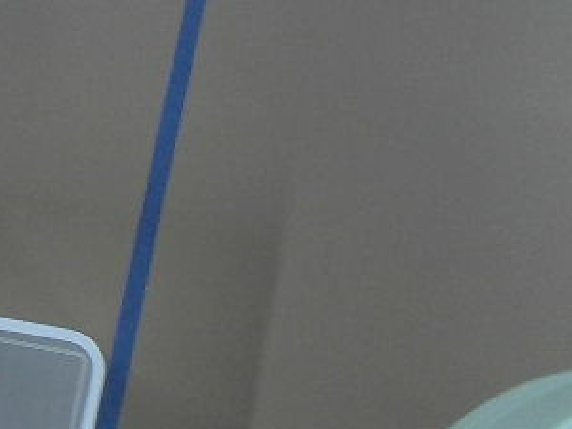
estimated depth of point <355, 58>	461 mm
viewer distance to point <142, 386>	434 mm
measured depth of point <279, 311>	445 mm
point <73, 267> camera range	435 mm
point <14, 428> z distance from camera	425 mm
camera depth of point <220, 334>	440 mm
